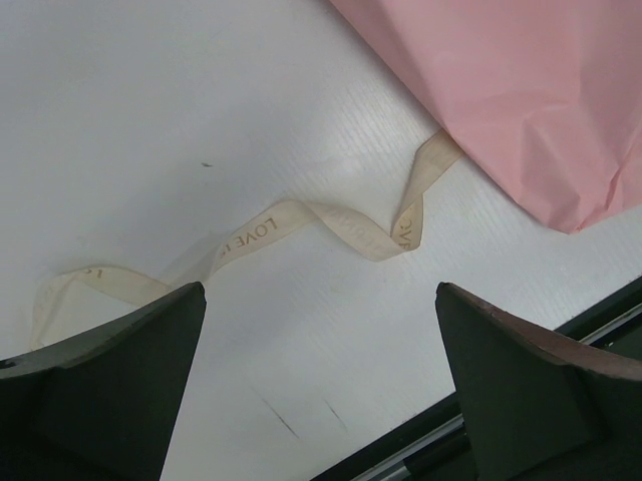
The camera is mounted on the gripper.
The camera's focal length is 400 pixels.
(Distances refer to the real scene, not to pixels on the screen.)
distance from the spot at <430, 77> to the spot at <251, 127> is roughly 12.8 centimetres
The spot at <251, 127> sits 27.6 centimetres from the camera.
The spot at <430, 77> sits 26.4 centimetres from the camera.
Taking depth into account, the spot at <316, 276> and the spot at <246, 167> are 9.6 centimetres apart.
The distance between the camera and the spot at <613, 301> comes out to 31.9 centimetres.
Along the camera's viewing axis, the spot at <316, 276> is 30.4 centimetres out.
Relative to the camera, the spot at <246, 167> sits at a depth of 28.3 centimetres.
